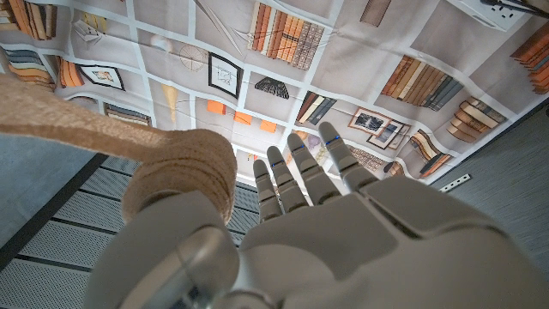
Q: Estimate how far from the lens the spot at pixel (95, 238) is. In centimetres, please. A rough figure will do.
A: ~115 centimetres.
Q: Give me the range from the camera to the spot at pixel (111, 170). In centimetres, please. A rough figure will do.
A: ~145 centimetres.
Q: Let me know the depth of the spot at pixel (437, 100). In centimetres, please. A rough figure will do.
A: ~59 centimetres.
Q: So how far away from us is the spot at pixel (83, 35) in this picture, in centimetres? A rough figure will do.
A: ~54 centimetres.
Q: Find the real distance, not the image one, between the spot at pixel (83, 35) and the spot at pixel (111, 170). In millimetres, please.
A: ~1207 millimetres.
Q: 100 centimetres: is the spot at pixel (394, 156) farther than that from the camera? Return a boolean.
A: False
